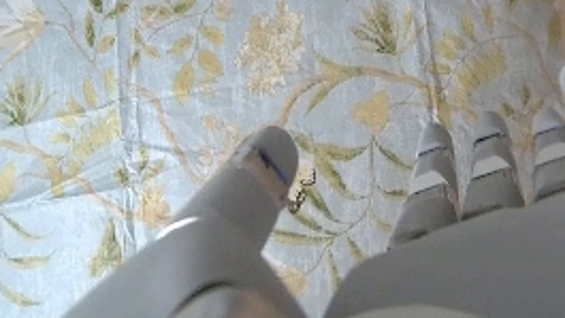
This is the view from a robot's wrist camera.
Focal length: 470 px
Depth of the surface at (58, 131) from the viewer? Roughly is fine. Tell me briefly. The estimated depth of the surface at (58, 131) from the camera is 629 mm.
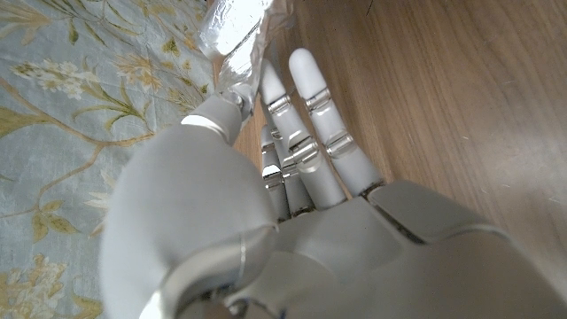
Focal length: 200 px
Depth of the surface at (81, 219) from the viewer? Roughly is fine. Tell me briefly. The estimated depth of the surface at (81, 219) from the camera is 309 mm.
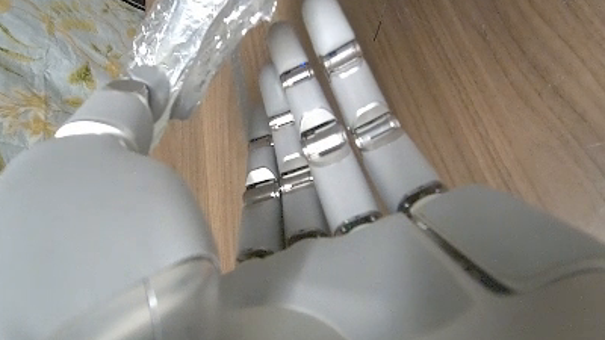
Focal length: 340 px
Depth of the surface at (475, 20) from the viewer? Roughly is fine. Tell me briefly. The estimated depth of the surface at (475, 20) from the camera is 301 mm.
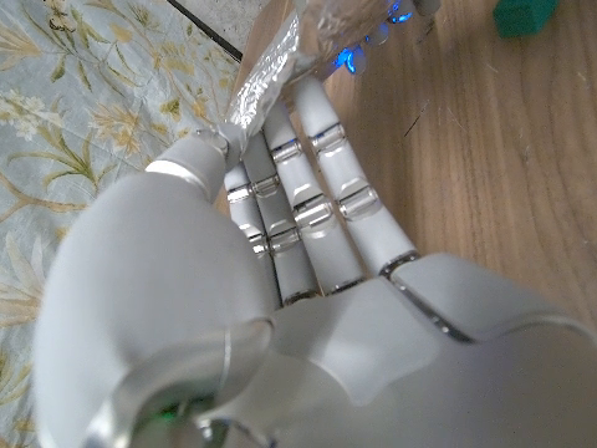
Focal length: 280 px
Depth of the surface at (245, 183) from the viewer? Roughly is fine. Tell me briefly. The estimated depth of the surface at (245, 183) from the camera is 120 mm.
